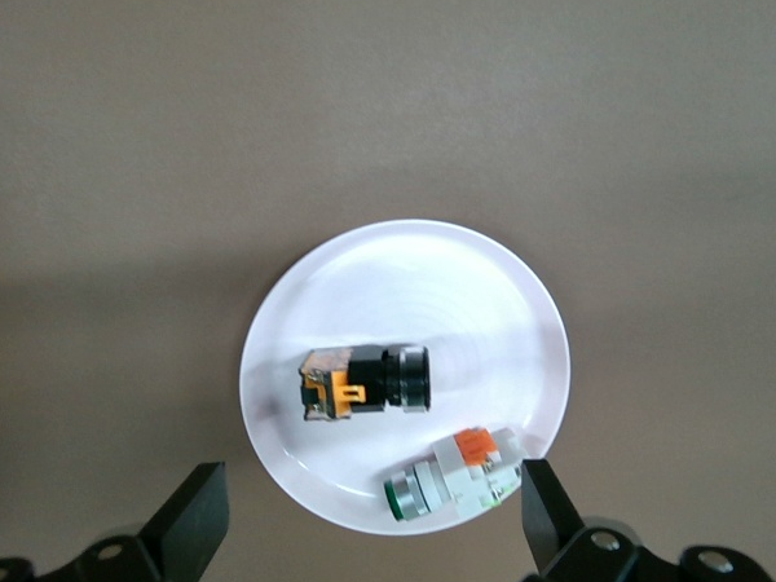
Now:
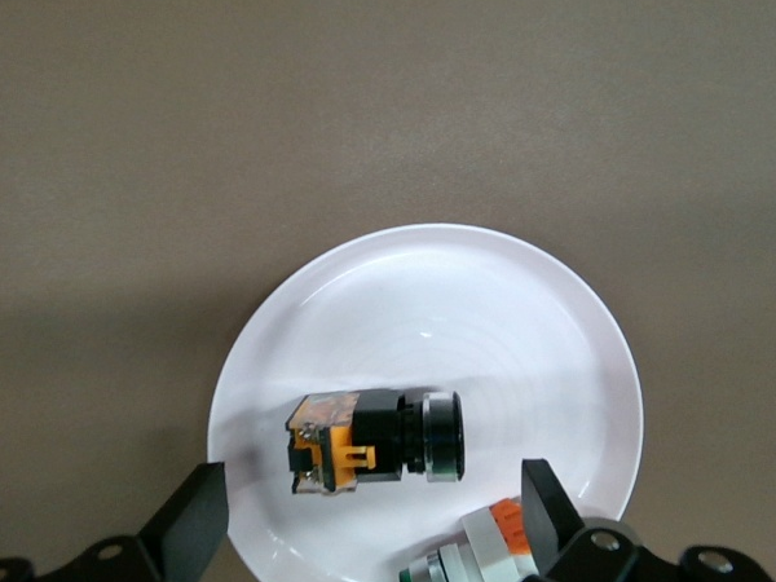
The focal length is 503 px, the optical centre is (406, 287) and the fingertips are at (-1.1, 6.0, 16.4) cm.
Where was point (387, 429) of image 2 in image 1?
[373, 374]
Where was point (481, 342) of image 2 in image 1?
[447, 309]
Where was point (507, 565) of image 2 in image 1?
[463, 473]
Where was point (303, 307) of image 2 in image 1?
[309, 282]
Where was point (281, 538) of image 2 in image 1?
[294, 456]
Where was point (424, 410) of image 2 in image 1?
[401, 360]
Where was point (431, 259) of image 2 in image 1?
[409, 245]
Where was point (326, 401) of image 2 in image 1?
[328, 354]
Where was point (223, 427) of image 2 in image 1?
[250, 373]
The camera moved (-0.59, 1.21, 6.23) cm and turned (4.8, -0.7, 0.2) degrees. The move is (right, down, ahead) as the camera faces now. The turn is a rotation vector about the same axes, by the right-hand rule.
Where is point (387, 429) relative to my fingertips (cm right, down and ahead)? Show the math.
Match in image 1: (373, 374)
Lens distortion: small
With the camera's turn undone = (373, 374) rotated by (-4.8, 0.7, -0.2) degrees = (379, 418)
Parallax in y = 418 - 429 = -11 px
Pixels from centre = 418 - 287 = 131 px
Depth = (focal length × move down - pixels from centre × move ahead) / parallax = (503 × 1.21 - 131 × 6.23) / (-11) = (608.63 - 816.13) / (-11) = -207.5 / (-11) = 18.9 cm
Right of the camera = (x - centre x) × depth / focal length = (387 - 406) × 18.9 / 503 = -0.7 cm
Down from the camera = (y - centre y) × depth / focal length = (429 - 287) × 18.9 / 503 = 5.3 cm
From the fingertips = (right, down, depth) - fingertips = (-0.7, 5.3, 18.9) - (-1.1, 6.0, 16.4) = (0.4, -0.7, 2.5) cm
Between the fingers? no
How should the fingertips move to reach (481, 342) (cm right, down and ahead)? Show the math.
Match in image 1: (447, 309)
Lens distortion: small
With the camera's turn undone = (447, 309) rotated by (-4.8, 0.7, -0.2) degrees = (454, 351)
Parallax in x = 454 - 481 = -27 px
Pixels from centre = 454 - 406 = 48 px
Depth = (focal length × move right - pixels from centre × move ahead) / parallax = (503 × (-0.59) - 48 × 6.23) / (-27) = (-296.77 - 299.04) / (-27) = -595.81 / (-27) = 22.1 cm
Right of the camera = (x - centre x) × depth / focal length = (481 - 406) × 22.1 / 503 = 3.3 cm
Down from the camera = (y - centre y) × depth / focal length = (342 - 287) × 22.1 / 503 = 2.4 cm
From the fingertips = (right, down, depth) - fingertips = (3.3, 2.4, 22.1) - (-1.1, 6.0, 16.4) = (4.4, -3.6, 5.7) cm
Between the fingers? no
